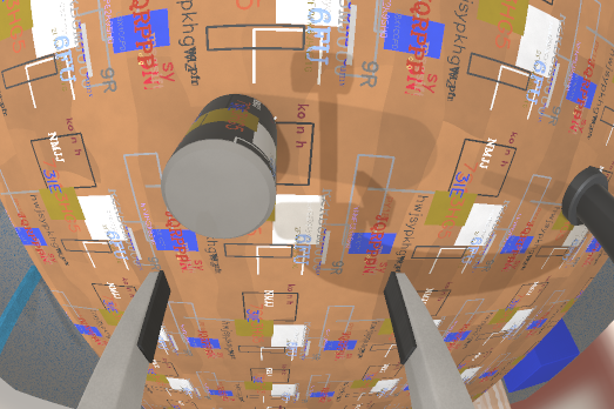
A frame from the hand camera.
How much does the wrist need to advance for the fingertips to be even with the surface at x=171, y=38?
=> The surface at x=171, y=38 is 0.182 m ahead.
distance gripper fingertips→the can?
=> The fingertips are 0.078 m from the can.
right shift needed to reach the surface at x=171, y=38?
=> no
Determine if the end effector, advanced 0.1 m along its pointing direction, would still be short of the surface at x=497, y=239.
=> yes
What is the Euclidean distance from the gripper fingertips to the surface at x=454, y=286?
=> Distance is 0.388 m.
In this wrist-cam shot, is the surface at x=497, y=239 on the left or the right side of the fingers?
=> right
